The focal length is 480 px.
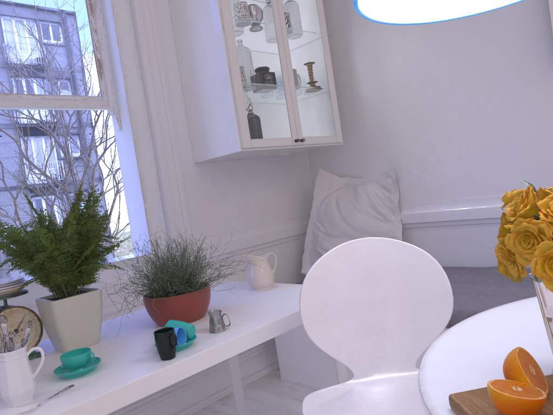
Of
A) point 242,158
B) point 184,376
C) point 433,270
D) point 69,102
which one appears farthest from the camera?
point 242,158

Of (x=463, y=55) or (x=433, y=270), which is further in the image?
(x=463, y=55)

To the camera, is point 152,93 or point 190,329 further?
point 152,93

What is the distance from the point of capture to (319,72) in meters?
2.76

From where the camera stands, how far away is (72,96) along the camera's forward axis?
89.8 inches

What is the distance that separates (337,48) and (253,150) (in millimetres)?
1045

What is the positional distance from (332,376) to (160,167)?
1350 mm

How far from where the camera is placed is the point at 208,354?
4.34 ft

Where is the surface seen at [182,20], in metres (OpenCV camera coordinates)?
(-0.48, -0.97, 2.48)

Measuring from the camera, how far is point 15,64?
6.97ft

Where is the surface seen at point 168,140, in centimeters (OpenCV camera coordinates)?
(-56, -34, 247)

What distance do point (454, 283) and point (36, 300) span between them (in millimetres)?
1672

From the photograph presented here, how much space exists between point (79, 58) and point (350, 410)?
2.02 m

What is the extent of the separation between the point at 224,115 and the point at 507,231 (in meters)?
1.70

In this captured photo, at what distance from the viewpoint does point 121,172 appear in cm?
250

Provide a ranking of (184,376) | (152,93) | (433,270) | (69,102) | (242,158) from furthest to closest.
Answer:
(242,158) → (152,93) → (69,102) → (433,270) → (184,376)

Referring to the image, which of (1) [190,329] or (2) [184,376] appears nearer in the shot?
(2) [184,376]

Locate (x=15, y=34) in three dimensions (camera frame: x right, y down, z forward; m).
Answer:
(-1.16, -0.77, 2.13)

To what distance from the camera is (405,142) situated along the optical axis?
8.95ft

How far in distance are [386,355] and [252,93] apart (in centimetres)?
145

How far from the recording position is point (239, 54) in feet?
7.66

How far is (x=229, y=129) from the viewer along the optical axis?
2337 millimetres

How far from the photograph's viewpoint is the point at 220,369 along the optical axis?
101 inches
